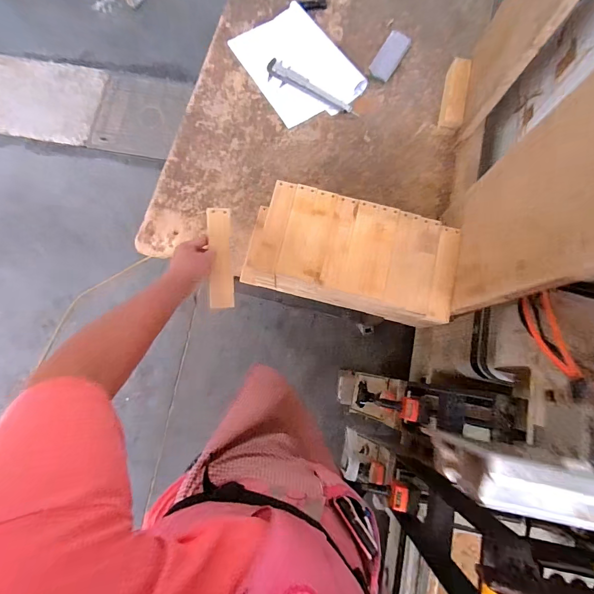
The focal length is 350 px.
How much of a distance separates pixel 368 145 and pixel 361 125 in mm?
62

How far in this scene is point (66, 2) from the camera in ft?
6.182

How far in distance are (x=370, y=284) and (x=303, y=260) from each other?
0.133 metres

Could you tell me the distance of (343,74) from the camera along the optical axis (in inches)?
34.24

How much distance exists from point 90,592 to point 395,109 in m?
0.990

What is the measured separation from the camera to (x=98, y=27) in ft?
6.077

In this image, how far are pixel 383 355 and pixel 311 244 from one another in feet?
2.646

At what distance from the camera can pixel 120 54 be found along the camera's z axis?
1.929 m

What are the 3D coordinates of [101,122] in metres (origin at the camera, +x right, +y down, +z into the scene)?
(-0.958, -0.858, 1.713)

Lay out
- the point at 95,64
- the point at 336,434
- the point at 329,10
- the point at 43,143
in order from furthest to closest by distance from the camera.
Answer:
the point at 95,64 > the point at 43,143 > the point at 336,434 > the point at 329,10

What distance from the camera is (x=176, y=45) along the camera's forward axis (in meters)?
1.951

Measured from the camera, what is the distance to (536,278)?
1.366ft

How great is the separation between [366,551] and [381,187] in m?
0.694

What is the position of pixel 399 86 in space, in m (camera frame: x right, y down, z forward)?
(0.265, -0.541, 0.877)

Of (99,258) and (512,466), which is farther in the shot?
(99,258)

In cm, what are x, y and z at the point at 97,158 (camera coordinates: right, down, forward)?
(-95.5, -66.6, 168.7)

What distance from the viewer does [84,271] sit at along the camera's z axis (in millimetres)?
1695

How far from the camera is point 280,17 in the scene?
0.910 meters

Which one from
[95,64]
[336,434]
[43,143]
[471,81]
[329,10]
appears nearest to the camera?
[471,81]

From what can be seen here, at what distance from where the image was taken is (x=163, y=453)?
1300 millimetres

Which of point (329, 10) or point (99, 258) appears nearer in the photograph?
point (329, 10)

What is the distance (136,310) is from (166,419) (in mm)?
1102

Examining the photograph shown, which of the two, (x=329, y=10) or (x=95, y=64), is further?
(x=95, y=64)
